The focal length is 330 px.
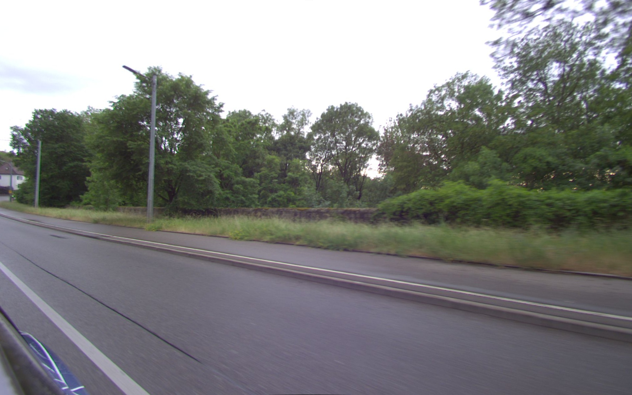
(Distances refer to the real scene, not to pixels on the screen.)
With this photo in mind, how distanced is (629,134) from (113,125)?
112 feet

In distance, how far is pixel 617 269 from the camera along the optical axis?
5.70 meters

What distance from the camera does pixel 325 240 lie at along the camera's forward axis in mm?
9787

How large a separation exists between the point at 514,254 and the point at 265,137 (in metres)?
39.6

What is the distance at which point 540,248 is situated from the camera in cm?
656

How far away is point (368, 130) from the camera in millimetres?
41095

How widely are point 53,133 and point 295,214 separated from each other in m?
47.5

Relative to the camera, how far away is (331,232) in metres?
10.3

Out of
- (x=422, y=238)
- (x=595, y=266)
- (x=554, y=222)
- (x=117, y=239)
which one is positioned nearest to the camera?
(x=595, y=266)

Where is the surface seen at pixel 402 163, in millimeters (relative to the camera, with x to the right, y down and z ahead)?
(8763, -3035, 31392)

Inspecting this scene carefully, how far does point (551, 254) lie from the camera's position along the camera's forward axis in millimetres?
6548

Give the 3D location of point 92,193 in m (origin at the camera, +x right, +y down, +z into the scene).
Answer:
(-28.58, -0.34, 43.06)

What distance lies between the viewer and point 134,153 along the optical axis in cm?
2214

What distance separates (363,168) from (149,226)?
43769 millimetres

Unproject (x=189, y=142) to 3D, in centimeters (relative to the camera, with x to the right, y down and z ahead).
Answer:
(-872, -381, 2360)

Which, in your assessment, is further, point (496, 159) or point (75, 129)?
point (75, 129)

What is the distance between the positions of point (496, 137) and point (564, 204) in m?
11.8

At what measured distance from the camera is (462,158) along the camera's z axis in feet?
90.1

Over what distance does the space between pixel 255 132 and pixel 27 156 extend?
117ft

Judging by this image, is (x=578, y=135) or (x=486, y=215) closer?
(x=486, y=215)

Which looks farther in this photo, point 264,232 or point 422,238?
point 264,232

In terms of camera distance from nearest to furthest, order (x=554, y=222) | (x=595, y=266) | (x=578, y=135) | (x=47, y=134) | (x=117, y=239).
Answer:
(x=595, y=266) < (x=554, y=222) < (x=117, y=239) < (x=578, y=135) < (x=47, y=134)

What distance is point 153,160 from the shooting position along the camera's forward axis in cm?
1973
